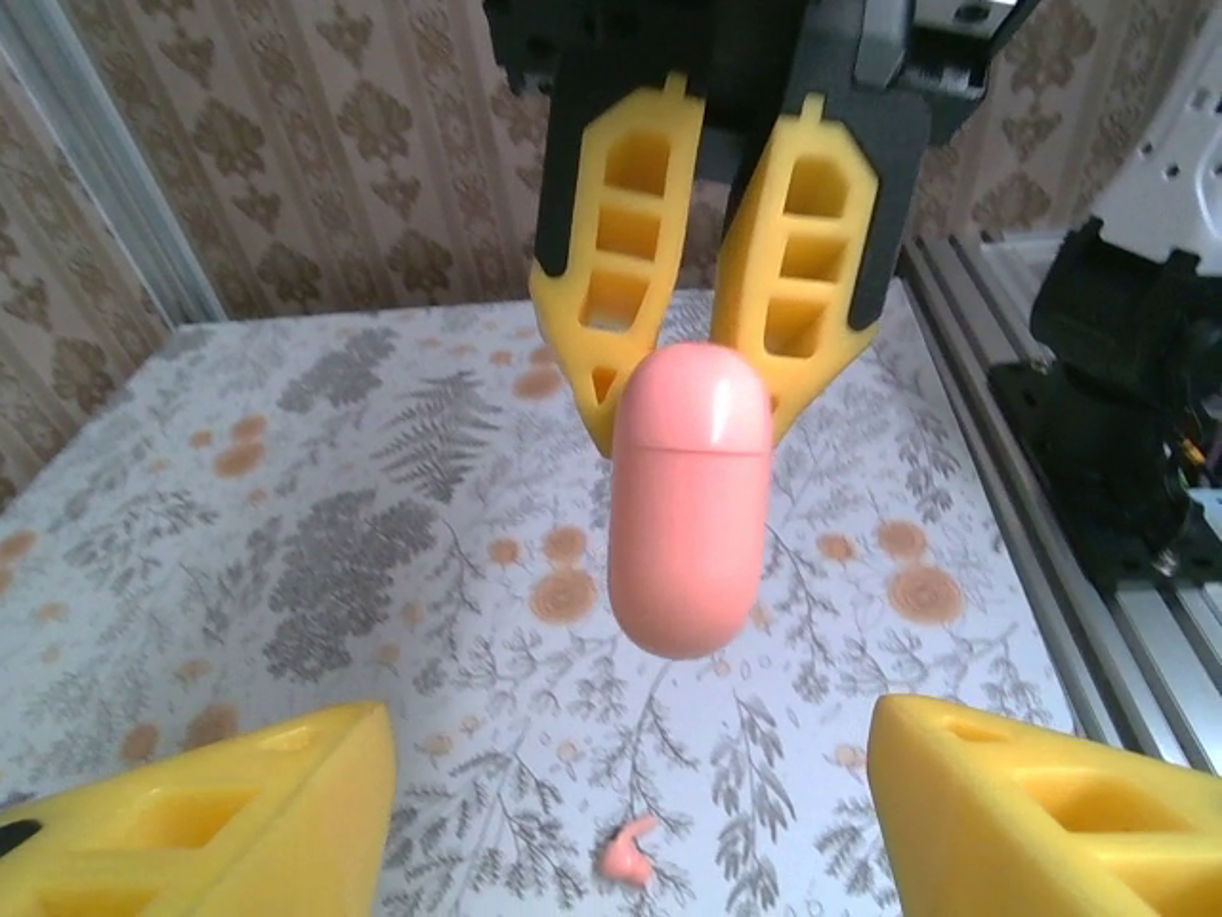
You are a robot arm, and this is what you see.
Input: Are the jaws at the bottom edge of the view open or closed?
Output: They are open, with a wide gap between them.
Input: Looking at this picture, how long is the thing located at <692, 501> (cm)? Number only.
Output: 4.2
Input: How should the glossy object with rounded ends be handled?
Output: Grip it gently but firmly around its sides, since its smooth, rounded surface could slip.
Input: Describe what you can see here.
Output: A black robot gripper with yellow fingers holds a pink, capsule-shaped object above a surface covered in a grey and orange plant pattern. A small pink item lies on the surface below, and two more yellow fingers reach in from the bottom corners. Patterned brown wallpaper and metal rails are in the background.
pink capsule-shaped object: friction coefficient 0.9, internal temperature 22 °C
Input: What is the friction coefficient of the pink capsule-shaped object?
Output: Its friction coefficient is 0.9.
Input: What's the thing located at <692, 501>'s width (cm)? Number only.
Output: 2.0
